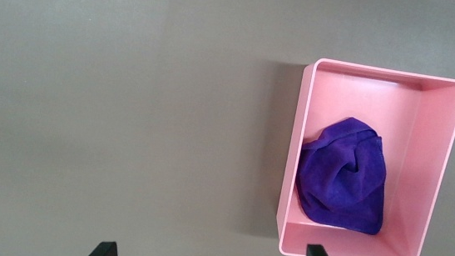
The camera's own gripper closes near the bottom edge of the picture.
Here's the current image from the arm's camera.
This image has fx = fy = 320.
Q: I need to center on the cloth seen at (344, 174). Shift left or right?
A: right
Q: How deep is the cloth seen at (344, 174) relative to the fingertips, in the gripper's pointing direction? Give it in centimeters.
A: 39.6 centimeters
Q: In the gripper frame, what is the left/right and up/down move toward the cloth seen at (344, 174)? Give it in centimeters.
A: 20.5 centimeters to the right / 5.8 centimeters down
